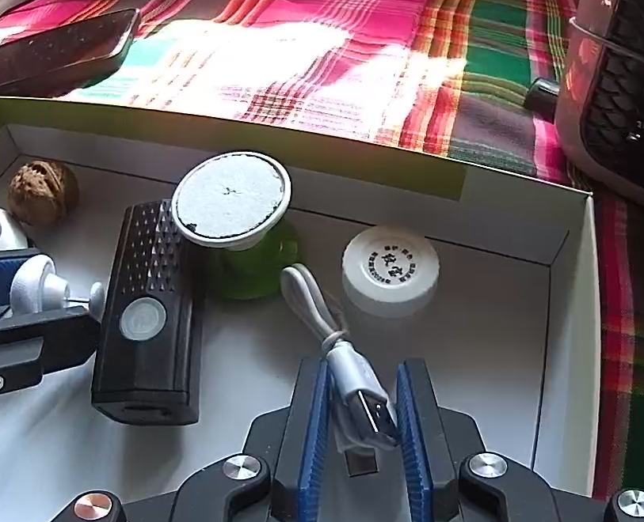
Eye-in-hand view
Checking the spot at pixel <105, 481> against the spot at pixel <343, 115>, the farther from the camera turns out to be the spot at pixel <343, 115>.
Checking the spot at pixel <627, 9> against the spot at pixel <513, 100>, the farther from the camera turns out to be the spot at pixel <513, 100>.
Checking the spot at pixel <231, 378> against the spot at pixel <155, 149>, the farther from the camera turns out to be the spot at pixel <155, 149>.
